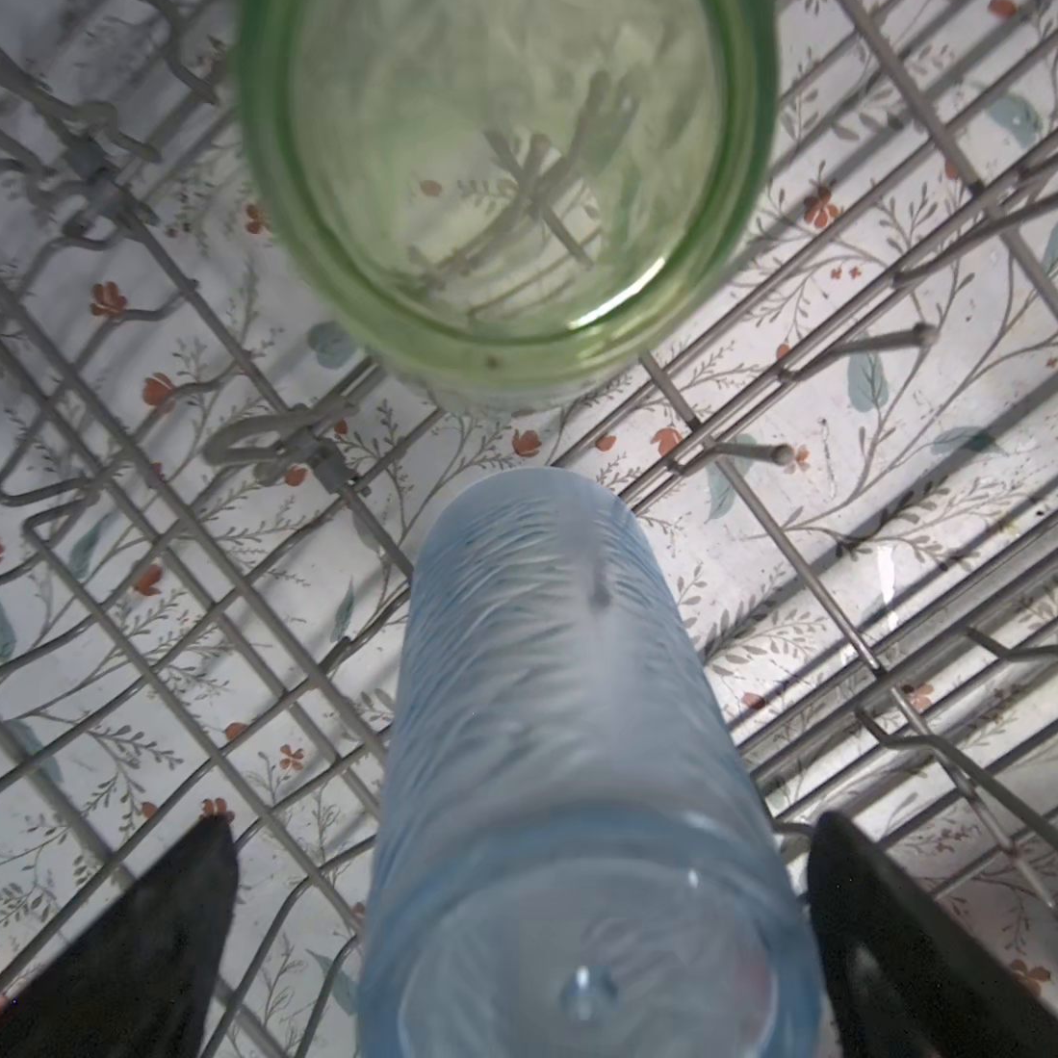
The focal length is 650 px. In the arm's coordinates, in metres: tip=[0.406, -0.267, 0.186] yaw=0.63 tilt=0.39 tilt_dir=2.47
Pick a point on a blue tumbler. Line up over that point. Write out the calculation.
Blue tumbler: at (555, 683)
Where the gripper would land: (514, 855)
Error right in the image ~ 0.005 m
Error up in the image ~ 0.016 m
Image right, in the arm's axes = (cos(yaw), sin(yaw)) = (cos(0.63), sin(0.63)) = (0.808, 0.589)
Image up, in the arm's axes = (-sin(yaw), cos(yaw)) = (-0.589, 0.808)
Move = error right * image right + error up * image up = 0.005 * (0.808, 0.589) + 0.016 * (-0.589, 0.808) = (-0.005, 0.016) m
New position = tip + move = (0.406, -0.267) + (-0.005, 0.016) = (0.401, -0.251) m
Length of the move = sqrt((-0.005)**2 + 0.016**2) = 0.017 m
Lined up before moving (within 0.02 m)? 0.017 < 0.02, so yes
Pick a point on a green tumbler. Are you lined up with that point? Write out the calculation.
Green tumbler: at (505, 132)
Where the gripper would land: (514, 855)
Error right in the image ~ 0.001 m
Error up in the image ~ 0.090 m
Image right, in the arm's axes = (cos(yaw), sin(yaw)) = (cos(0.63), sin(0.63)) = (0.808, 0.589)
Image up, in the arm's axes = (-sin(yaw), cos(yaw)) = (-0.589, 0.808)
Move = error right * image right + error up * image up = 0.001 * (0.808, 0.589) + 0.090 * (-0.589, 0.808) = (-0.052, 0.073) m
New position = tip + move = (0.406, -0.267) + (-0.052, 0.073) = (0.354, -0.194) m
Length of the move = sqrt((-0.052)**2 + 0.073**2) = 0.090 m
Lined up (within 0.02 m)? 0.090 >= 0.02, so no
